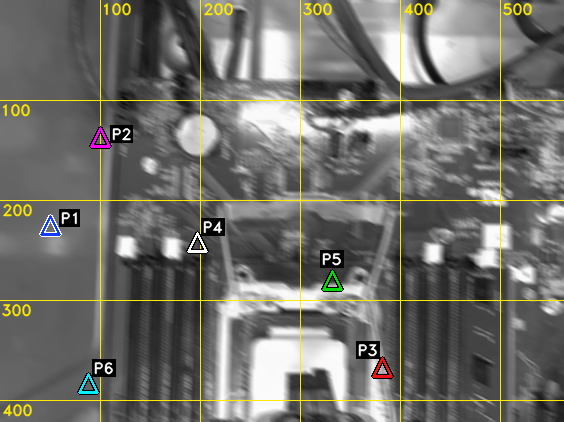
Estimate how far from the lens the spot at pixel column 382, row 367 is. Estimated at 7.3 inches.
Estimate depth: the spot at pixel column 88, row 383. I'd estimate 6.9 inches.
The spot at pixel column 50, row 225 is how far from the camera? About 5.8 inches.
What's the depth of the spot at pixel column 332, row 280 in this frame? Somewhere near 7.5 inches.
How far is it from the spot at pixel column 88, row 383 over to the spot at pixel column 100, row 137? Best guess: 4.4 inches.
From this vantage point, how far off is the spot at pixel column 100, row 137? It's 7.3 inches away.
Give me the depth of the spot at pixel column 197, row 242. The camera is 7.0 inches from the spot at pixel column 197, row 242.
